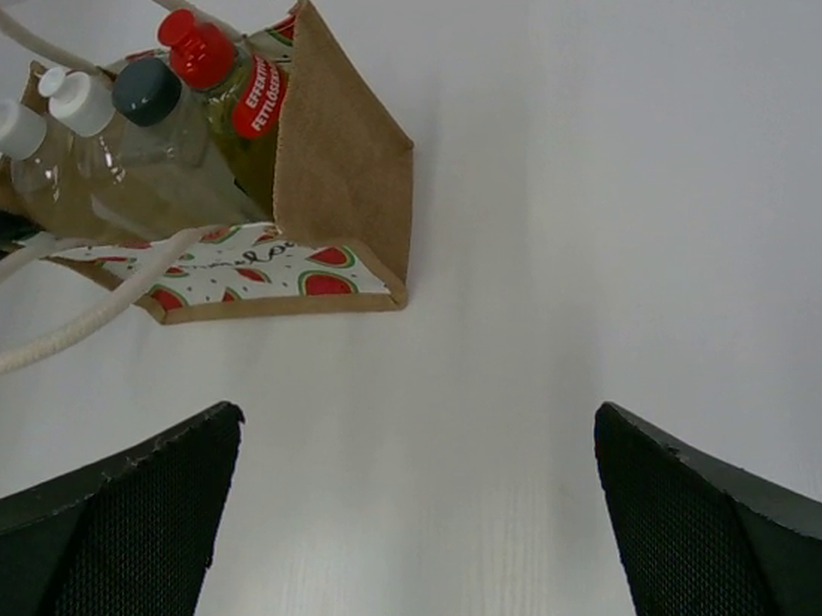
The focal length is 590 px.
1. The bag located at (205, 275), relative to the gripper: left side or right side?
Left.
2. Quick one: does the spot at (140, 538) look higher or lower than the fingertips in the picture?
Lower.
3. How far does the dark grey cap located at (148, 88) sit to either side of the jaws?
13.9 centimeters to the left.
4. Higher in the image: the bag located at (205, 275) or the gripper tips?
The bag located at (205, 275).
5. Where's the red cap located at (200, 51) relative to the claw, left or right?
Left.
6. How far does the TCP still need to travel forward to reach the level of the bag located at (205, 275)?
20.5 centimeters.
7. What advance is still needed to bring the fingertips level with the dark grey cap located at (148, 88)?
20.6 centimeters.
